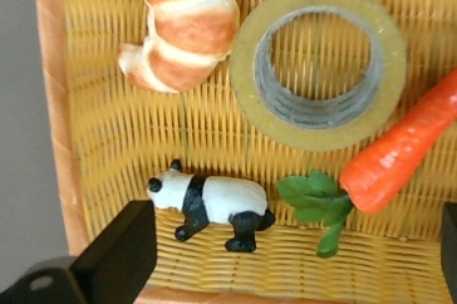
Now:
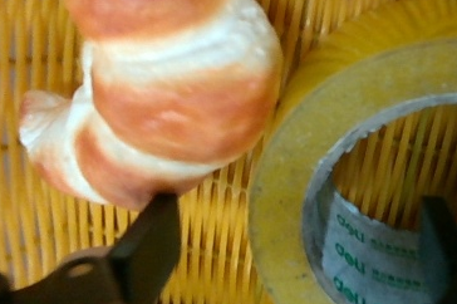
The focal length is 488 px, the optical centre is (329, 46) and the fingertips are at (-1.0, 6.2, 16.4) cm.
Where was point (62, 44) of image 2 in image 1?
[133, 23]
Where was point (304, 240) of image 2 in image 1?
[256, 84]
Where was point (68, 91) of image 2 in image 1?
[136, 45]
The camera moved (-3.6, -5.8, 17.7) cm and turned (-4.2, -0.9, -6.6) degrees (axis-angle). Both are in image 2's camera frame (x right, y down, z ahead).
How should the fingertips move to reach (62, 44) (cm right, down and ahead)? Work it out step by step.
Match in image 1: (133, 23)
Lens distortion: small
With the camera's turn undone = (133, 23) rotated by (4.2, 0.9, 6.6) degrees = (146, -35)
Shift in x = 146 - 62 = 84 px
Pixels from centre = 146 - 329 = -183 px
Depth = (focal length · move right - pixels from centre · move ahead) / shift = (488 · (-3.6) - (-183) · 17.7) / 84 = (-1756.8 - (-3239.1)) / 84 = 1482.3 / 84 = 17.6 cm
Right of the camera = (x - centre x) · depth / focal length = (62 - 329) · 17.6 / 488 = -9.6 cm
Down from the camera = (y - centre y) · depth / focal length = (44 - 46) · 17.6 / 488 = -0.1 cm
Offset = (right, down, depth) - fingertips = (-9.6, -0.1, 17.6) - (-1.0, 6.2, 16.4) = (-8.6, -6.3, 1.2) cm
Would the fingertips close on that exact spot? no
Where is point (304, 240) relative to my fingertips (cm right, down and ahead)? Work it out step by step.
Match in image 1: (256, 84)
Lens distortion: small
With the camera's turn undone = (256, 84) rotated by (4.2, 0.9, 6.6) degrees = (262, 40)
Shift in y = 40 - 240 = -200 px
Pixels from centre = 40 - 46 = -6 px
Depth = (focal length · move down - pixels from centre · move ahead) / shift = (488 · (-5.8) - (-6) · 17.7) / (-200) = (-2830.4 - (-106.2)) / (-200) = -2724.2 / (-200) = 13.6 cm
Right of the camera = (x - centre x) · depth / focal length = (304 - 329) · 13.6 / 488 = -0.7 cm
Down from the camera = (y - centre y) · depth / focal length = (240 - 46) · 13.6 / 488 = 5.4 cm
Offset = (right, down, depth) - fingertips = (-0.7, 5.4, 13.6) - (-1.0, 6.2, 16.4) = (0.3, -0.8, -2.8) cm
Would the fingertips close on that exact spot? maybe
